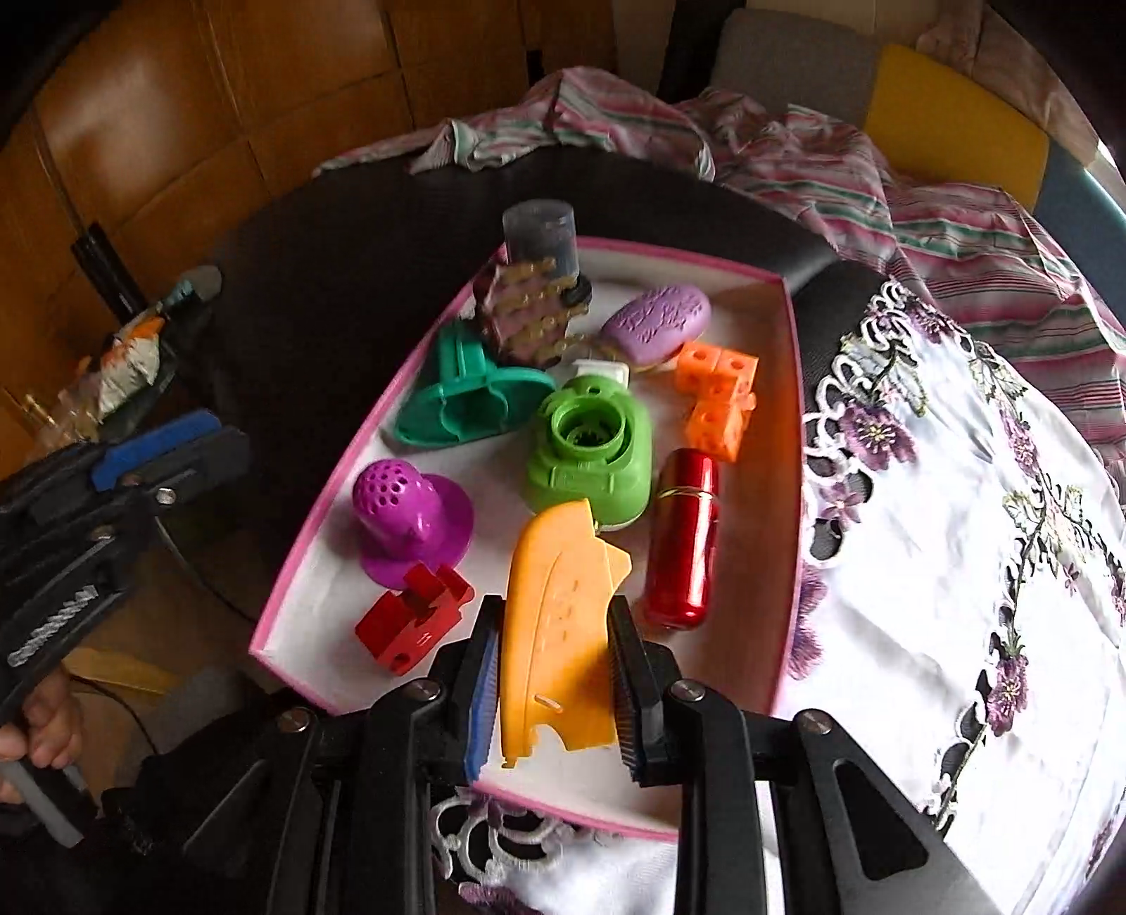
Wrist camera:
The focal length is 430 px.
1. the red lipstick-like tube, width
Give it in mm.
The red lipstick-like tube has a width of 25 mm.
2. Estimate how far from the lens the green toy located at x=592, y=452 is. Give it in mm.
The green toy located at x=592, y=452 appears at a camera distance of 151 mm.
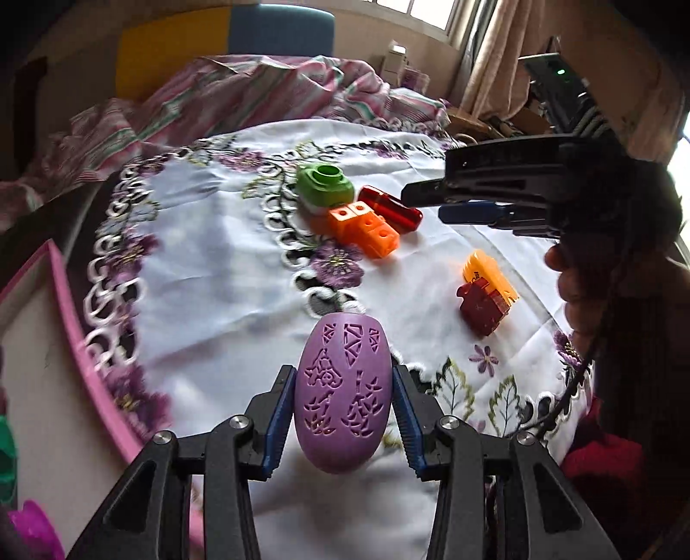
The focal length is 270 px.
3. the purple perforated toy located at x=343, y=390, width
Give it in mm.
The purple perforated toy located at x=343, y=390 has a width of 39 mm.
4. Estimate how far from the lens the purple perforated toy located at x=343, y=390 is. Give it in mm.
The purple perforated toy located at x=343, y=390 appears at a camera distance of 98 mm.
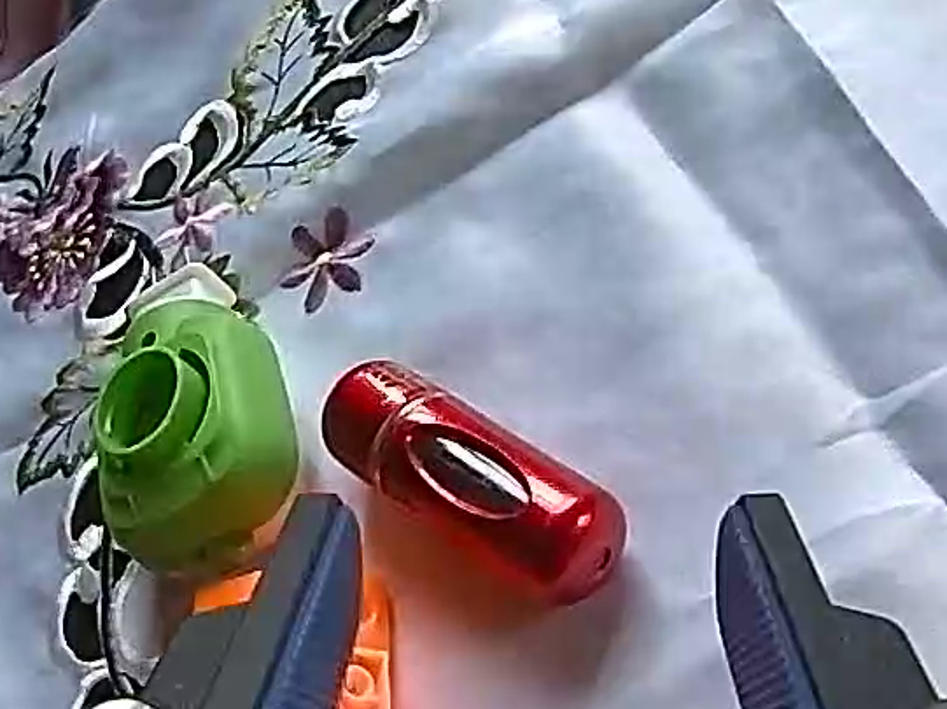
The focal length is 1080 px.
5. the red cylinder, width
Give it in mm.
The red cylinder has a width of 23 mm.
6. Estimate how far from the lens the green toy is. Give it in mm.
The green toy appears at a camera distance of 222 mm.
